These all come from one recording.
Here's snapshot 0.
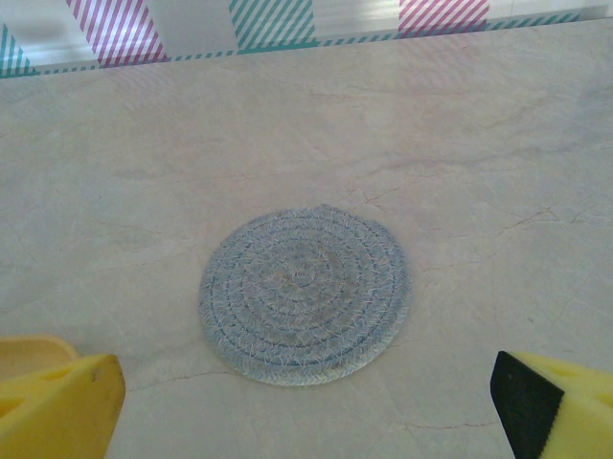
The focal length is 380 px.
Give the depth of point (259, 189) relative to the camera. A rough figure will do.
248 millimeters.
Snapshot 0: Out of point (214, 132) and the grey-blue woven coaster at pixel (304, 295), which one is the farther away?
Point (214, 132).
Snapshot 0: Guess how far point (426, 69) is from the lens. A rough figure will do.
321 millimeters.
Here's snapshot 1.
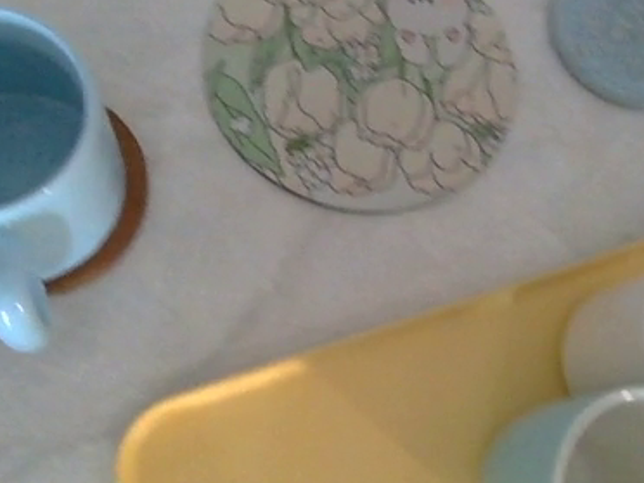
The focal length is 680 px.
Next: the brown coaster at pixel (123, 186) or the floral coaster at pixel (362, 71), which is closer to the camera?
The brown coaster.
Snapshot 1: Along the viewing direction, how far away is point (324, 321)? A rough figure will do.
351 millimeters.
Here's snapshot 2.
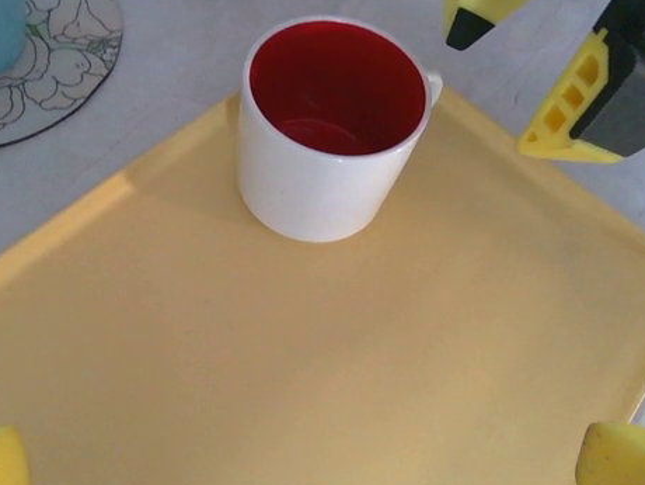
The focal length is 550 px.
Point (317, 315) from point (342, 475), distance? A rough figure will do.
76 millimeters.
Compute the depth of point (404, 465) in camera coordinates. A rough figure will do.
252 millimeters.
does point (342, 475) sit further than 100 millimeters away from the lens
Yep.
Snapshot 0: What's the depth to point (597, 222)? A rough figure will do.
196 millimeters.
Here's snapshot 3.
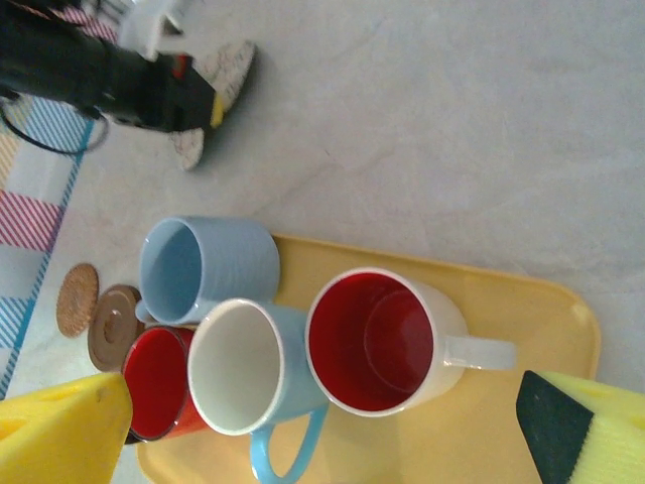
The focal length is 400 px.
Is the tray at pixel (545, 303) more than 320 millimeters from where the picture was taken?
Nope.
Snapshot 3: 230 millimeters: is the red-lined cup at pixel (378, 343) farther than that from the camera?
Yep.
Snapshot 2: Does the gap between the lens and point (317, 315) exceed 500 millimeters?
Nope.
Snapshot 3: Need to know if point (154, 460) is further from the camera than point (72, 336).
Nope.
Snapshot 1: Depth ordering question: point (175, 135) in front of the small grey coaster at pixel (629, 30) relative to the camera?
Yep.
